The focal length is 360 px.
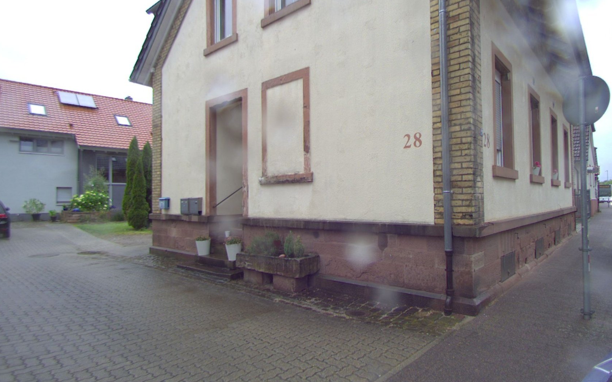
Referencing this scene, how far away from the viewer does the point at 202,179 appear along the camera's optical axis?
9065 mm

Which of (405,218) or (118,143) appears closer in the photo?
(405,218)

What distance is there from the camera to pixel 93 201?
22.3m

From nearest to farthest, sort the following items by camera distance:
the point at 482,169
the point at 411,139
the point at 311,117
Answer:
the point at 482,169 → the point at 411,139 → the point at 311,117

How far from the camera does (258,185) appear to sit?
7.61 m

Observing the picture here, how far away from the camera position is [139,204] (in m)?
17.4

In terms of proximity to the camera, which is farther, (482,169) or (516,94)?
(516,94)

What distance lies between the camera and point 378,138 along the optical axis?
18.5 ft

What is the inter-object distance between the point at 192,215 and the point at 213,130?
2.13 metres

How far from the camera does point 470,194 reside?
4.63 meters

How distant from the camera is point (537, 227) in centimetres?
740

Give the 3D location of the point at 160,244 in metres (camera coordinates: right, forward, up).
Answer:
(-4.14, 10.43, -1.48)

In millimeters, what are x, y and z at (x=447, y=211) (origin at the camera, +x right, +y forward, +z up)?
(1893, 4749, -257)

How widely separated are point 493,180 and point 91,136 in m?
27.4

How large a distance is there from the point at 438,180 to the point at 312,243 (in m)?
2.53

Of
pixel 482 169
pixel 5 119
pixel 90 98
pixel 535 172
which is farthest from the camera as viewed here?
pixel 90 98

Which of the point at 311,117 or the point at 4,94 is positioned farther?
the point at 4,94

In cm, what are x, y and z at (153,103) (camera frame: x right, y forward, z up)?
(-455, 1085, 251)

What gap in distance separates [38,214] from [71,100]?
983cm

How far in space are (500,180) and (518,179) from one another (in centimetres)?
118

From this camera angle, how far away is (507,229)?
18.9ft

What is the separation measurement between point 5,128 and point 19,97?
4.54m

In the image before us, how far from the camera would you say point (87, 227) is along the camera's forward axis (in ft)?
60.2
